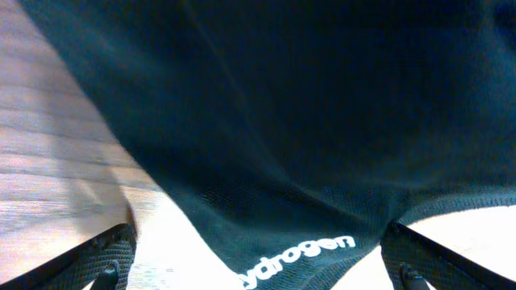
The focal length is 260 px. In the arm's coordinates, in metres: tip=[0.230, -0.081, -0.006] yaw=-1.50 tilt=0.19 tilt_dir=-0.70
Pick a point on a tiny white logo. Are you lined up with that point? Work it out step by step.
Tiny white logo: pixel (269, 266)
Going straight down, the gripper lands at: (255, 225)
Error right in the image ~ 0.007 m
Error up in the image ~ -0.019 m
Image right, in the arm's axes = (cos(yaw), sin(yaw)) = (cos(-1.50), sin(-1.50)) = (0.071, -0.997)
Image up, in the arm's axes = (-sin(yaw), cos(yaw)) = (0.997, 0.071)
Move = error right * image right + error up * image up = 0.007 * (0.071, -0.997) + (-0.019) * (0.997, 0.071) = (-0.018, -0.008) m
Goal = tip + move = (0.230, -0.081) + (-0.018, -0.008) = (0.212, -0.089) m
Distance to move = sqrt((-0.018)**2 + (-0.008)**2) = 0.01970 m
Lined up (within 0.02 m)? 0.01970 < 0.02, so yes
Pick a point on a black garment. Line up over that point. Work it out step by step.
Black garment: pixel (312, 115)
Going straight down, the gripper lands at: (255, 225)
Error right in the image ~ 0.020 m
Error up in the image ~ 0.044 m
Image right, in the arm's axes = (cos(yaw), sin(yaw)) = (cos(-1.50), sin(-1.50)) = (0.071, -0.997)
Image up, in the arm's axes = (-sin(yaw), cos(yaw)) = (0.997, 0.071)
Move = error right * image right + error up * image up = 0.020 * (0.071, -0.997) + 0.044 * (0.997, 0.071) = (0.045, -0.017) m
Goal = tip + move = (0.230, -0.081) + (0.045, -0.017) = (0.275, -0.098) m
Distance to move = sqrt(0.045**2 + (-0.017)**2) = 0.048 m
Lined up before moving (within 0.02 m)? 0.048 >= 0.02, so no
